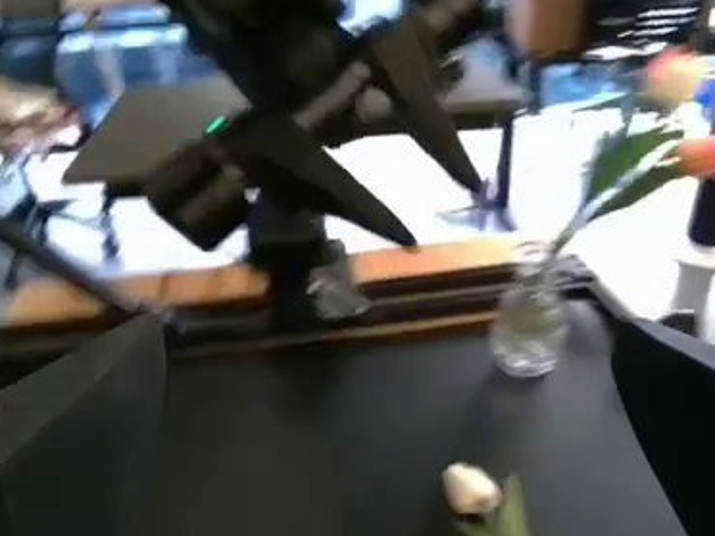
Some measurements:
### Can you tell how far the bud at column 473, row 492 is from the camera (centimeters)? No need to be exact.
51cm

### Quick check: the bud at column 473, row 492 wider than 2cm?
yes

